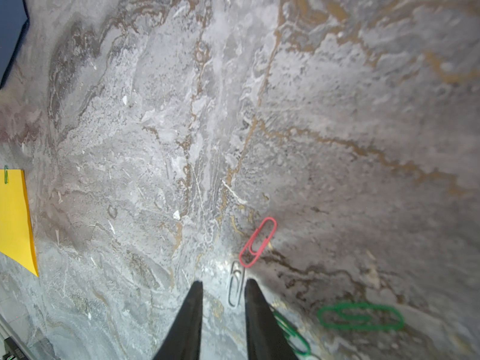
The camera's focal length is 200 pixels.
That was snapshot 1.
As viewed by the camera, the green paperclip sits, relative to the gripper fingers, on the right.
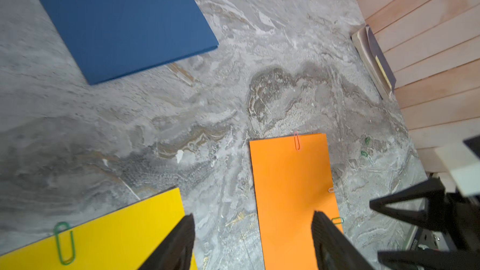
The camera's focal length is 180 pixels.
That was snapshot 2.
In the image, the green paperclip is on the left.
